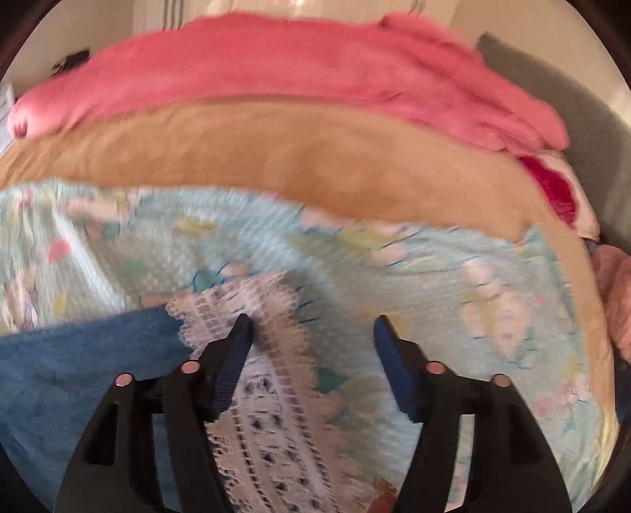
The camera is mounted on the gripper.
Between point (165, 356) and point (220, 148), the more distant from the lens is point (220, 148).
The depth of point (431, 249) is 0.171m.
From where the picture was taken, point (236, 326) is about 0.102m away.
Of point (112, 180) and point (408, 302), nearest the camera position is point (408, 302).
